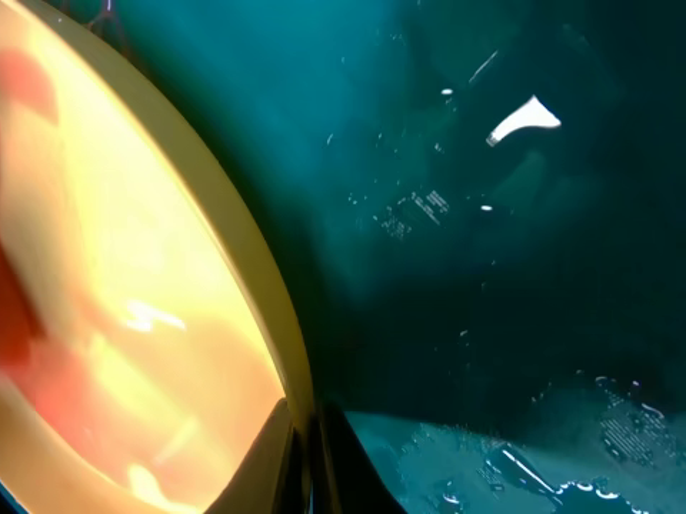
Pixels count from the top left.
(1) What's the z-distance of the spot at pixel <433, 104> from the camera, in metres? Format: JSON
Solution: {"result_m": 0.071}
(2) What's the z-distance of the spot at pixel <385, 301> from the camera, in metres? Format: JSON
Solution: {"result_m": 0.088}
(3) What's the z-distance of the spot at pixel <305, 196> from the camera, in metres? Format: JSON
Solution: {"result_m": 0.087}
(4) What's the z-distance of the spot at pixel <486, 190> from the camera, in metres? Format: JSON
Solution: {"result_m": 0.072}
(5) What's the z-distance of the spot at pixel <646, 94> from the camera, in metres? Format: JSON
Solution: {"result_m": 0.060}
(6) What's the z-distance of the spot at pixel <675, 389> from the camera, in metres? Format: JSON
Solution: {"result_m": 0.071}
